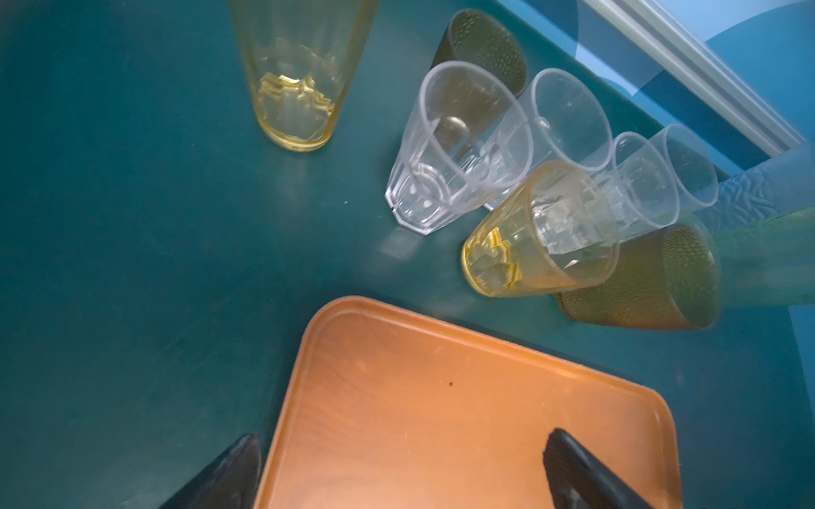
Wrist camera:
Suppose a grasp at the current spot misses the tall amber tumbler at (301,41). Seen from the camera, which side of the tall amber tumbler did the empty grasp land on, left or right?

right

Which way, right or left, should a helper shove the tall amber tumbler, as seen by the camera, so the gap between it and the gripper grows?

left

